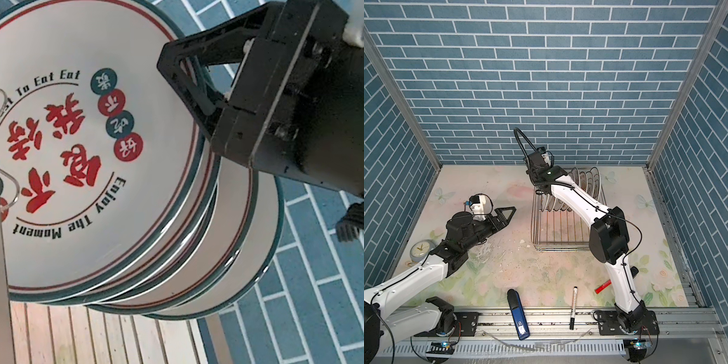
Between point <280, 273> and the end plate near <69, 172>, which is further from where the shot was taken?
[a] point <280, 273>
[b] the end plate near <69, 172>
-> a
So how much further back is point <80, 245> than point <328, 15>, then?
[a] 9.8 centimeters
[b] 16.0 centimeters
-> a
Range to point <354, 258>?
[a] 17.2 centimeters
[b] 47.3 centimeters
[c] 78.3 centimeters
[d] 28.5 centimeters
-> c
